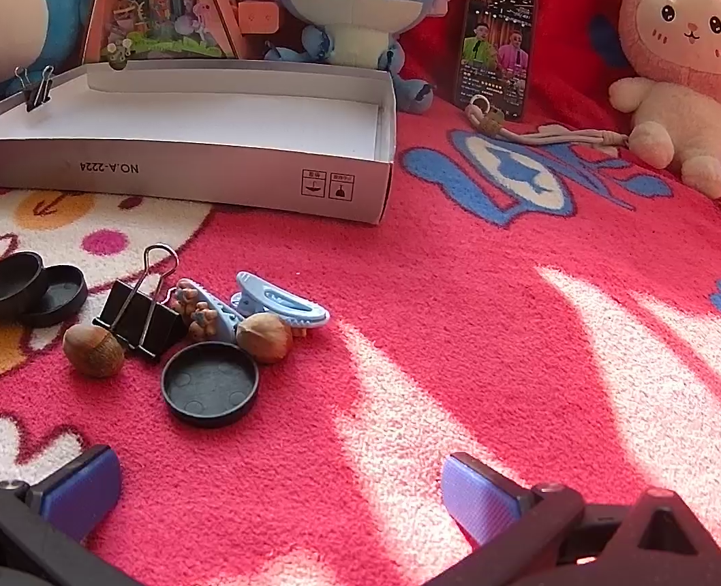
The black binder clip located at (x=142, y=317) has a depth from the camera of 17.6 cm.
The blue hair clip located at (x=285, y=303) and the black binder clip located at (x=142, y=317) sit about 5.6 cm from each other.
In the real scene, the nut located at (x=94, y=349) and the lone black cap located at (x=210, y=383) are separated by 4.3 cm, point to point.
The lone black cap located at (x=210, y=383) lies at roughly 16.8 cm from the camera.
The distance between the lens and the spot at (x=442, y=453) is 16.1 cm.
Comparing how far the nut located at (x=94, y=349) and the blue hair clip located at (x=285, y=303) are from the camera, the farther is the blue hair clip.
